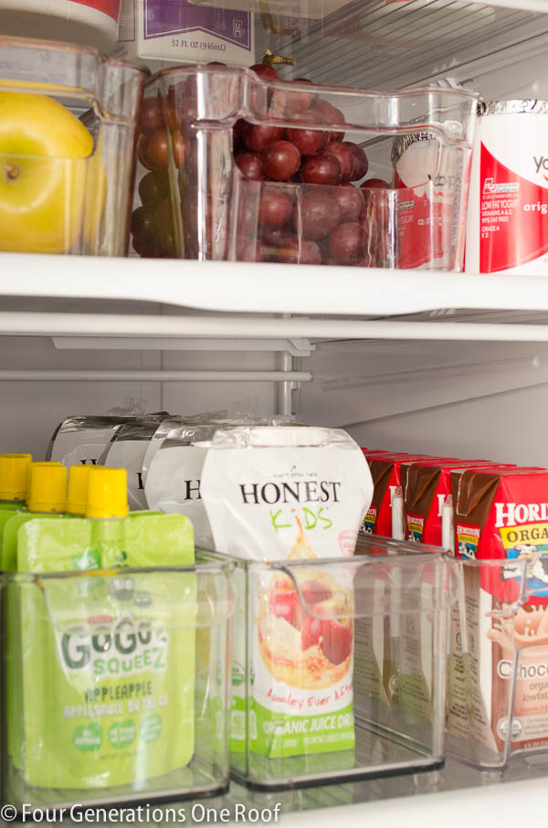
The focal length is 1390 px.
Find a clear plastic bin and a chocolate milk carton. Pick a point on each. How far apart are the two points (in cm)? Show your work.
Clear plastic bin: pixel (296, 203), depth: about 65.2 cm
Chocolate milk carton: pixel (427, 496), depth: about 71.7 cm
Gap in the image plane: about 15.7 cm
Depth gap = 71.7 - 65.2 = 6.5 cm
Distance = sqrt(gap in the image plane^2 + depth gap^2) = sqrt(15.7^2 + 6.5^2) = 17.0 cm
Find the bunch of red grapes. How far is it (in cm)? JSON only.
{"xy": [272, 188], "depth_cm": 64.7}
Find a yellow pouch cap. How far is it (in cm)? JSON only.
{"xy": [107, 493], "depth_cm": 59.5}
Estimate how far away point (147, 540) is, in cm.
59.2
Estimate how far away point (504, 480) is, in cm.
66.4
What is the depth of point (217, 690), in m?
0.599
